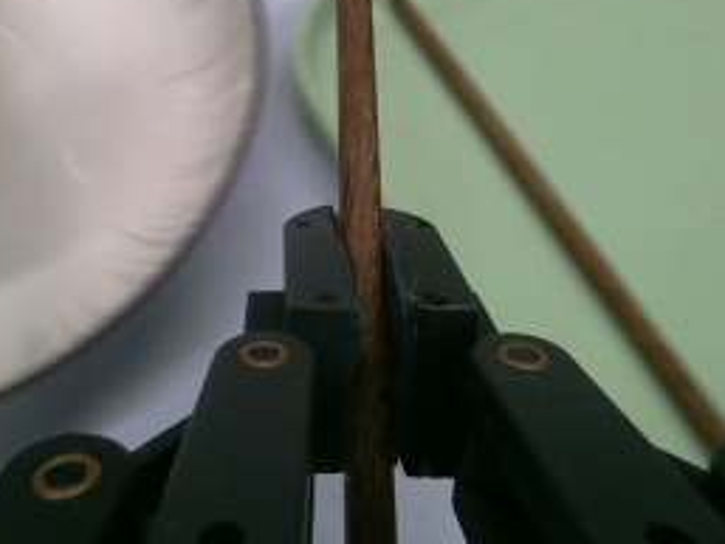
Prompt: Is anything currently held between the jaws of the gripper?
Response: Yes, something is held.

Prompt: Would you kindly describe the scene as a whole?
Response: A dark gripper is holding a slender brown wooden stick upright in the view. A similar stick lies diagonally over a pale green surface with a rounded corner on the right. Part of a white dish with a rippled rim is visible on the left.

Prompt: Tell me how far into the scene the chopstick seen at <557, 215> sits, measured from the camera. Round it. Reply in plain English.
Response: It's 17 cm away.

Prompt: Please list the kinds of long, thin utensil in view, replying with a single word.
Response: Chopsticks

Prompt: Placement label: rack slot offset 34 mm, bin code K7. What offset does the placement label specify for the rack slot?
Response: 34 mm

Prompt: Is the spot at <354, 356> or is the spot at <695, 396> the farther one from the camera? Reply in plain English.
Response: I think the spot at <695, 396>.

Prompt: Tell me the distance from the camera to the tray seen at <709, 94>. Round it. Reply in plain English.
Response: Roughly 20 cm.

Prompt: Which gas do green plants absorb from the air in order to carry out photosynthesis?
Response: Green plants absorb carbon dioxide for photosynthesis.

